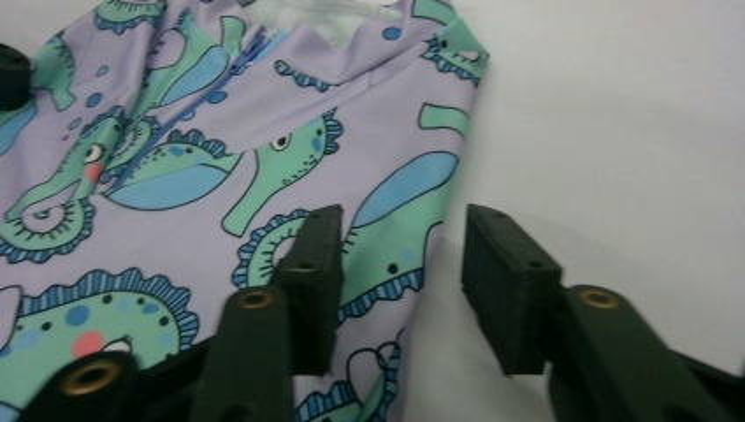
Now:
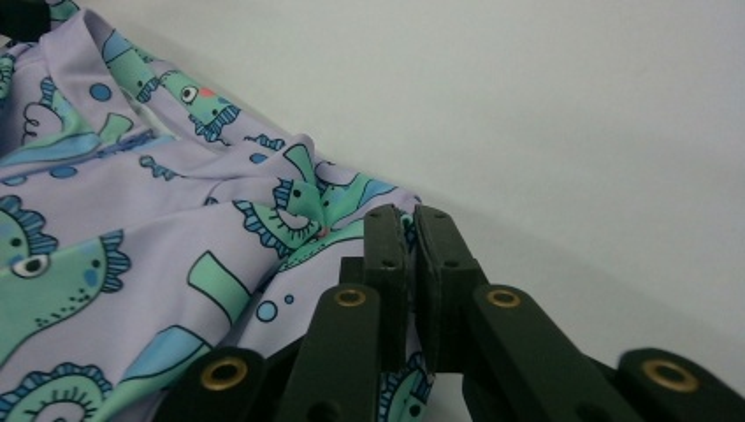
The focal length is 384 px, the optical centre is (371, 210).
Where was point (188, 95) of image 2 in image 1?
out of view
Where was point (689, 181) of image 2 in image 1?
out of view
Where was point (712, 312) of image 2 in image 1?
out of view
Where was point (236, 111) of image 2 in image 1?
out of view
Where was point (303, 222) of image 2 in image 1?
out of view
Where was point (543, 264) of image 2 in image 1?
out of view
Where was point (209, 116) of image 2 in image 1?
out of view
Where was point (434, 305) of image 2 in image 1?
on the gripper
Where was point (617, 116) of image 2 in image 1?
out of view
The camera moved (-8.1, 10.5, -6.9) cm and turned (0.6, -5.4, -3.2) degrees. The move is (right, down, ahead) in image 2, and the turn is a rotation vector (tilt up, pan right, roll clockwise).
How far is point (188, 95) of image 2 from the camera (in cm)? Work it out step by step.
Same point in image 1: out of view, so can't triangulate
Depth ~ 19.5 cm
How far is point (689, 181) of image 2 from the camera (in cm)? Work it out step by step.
Same point in image 1: out of view, so can't triangulate
Depth ~ 13.9 cm
